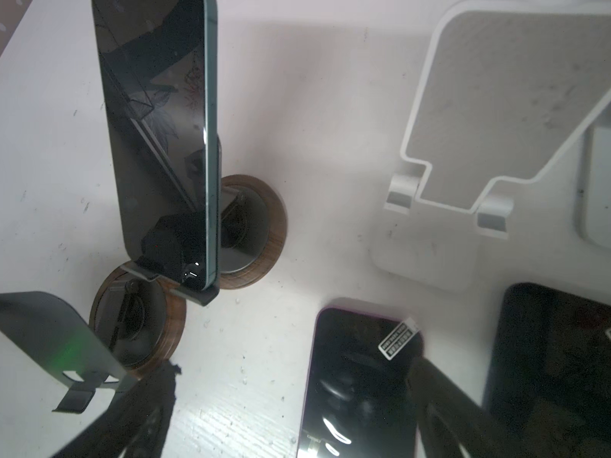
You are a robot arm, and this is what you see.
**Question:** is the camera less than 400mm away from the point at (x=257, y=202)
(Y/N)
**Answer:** Y

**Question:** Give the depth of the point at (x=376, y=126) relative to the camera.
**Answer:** approx. 219mm

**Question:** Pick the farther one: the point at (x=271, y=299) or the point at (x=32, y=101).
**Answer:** the point at (x=32, y=101)

